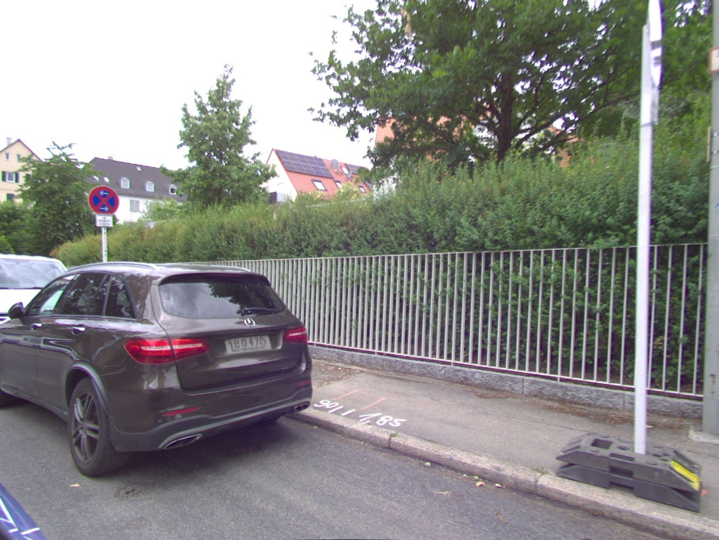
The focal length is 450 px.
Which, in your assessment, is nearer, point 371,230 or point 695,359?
point 695,359

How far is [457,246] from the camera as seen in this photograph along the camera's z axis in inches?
237

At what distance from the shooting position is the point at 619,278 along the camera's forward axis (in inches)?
190

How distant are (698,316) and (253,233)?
7083 millimetres

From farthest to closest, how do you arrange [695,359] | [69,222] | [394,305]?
[69,222] > [394,305] > [695,359]

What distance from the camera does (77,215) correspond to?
39.1 meters

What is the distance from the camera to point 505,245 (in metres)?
5.52

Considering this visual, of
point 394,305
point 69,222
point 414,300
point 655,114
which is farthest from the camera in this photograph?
point 69,222

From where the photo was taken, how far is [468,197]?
5.95m

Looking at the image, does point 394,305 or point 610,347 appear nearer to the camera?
point 610,347

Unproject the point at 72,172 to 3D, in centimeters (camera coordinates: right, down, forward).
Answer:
(-2542, -844, 3916)

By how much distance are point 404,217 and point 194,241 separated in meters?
5.47

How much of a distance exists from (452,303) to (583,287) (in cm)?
169

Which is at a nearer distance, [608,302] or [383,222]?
[608,302]

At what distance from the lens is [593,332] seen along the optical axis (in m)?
4.95

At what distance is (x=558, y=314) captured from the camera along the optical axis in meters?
5.18

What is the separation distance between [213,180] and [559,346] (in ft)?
47.5

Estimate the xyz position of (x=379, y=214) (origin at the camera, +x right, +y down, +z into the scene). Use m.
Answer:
(0.31, -0.84, 7.00)

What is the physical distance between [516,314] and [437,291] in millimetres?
1172

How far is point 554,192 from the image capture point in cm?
535

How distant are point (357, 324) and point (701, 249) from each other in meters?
4.69

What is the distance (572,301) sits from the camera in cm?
520

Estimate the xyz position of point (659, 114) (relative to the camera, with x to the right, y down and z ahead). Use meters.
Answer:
(1.94, -0.97, 2.94)
